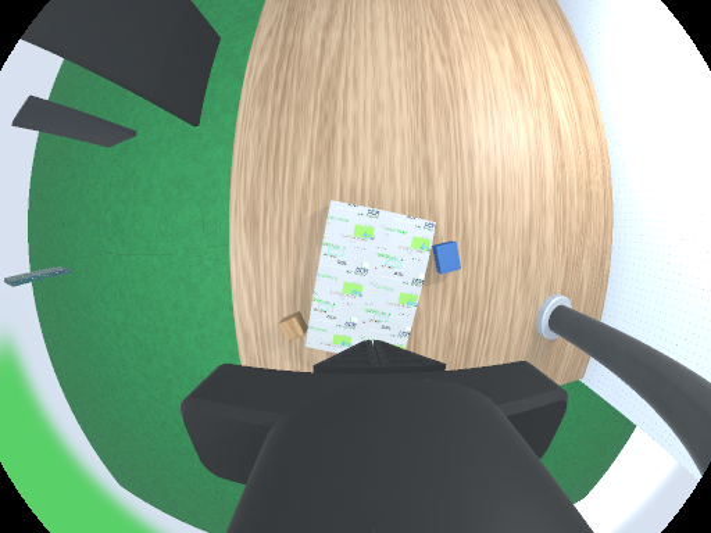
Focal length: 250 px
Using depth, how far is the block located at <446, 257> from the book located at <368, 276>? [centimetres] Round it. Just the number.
12
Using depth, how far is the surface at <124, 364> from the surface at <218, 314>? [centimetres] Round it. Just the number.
129
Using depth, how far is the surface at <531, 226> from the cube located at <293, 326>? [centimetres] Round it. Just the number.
43
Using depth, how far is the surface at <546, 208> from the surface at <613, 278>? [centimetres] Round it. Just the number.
28
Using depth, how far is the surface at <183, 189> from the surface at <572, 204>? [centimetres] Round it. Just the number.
167
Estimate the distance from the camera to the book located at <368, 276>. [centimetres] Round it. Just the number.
35
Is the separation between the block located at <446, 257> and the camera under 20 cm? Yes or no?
no
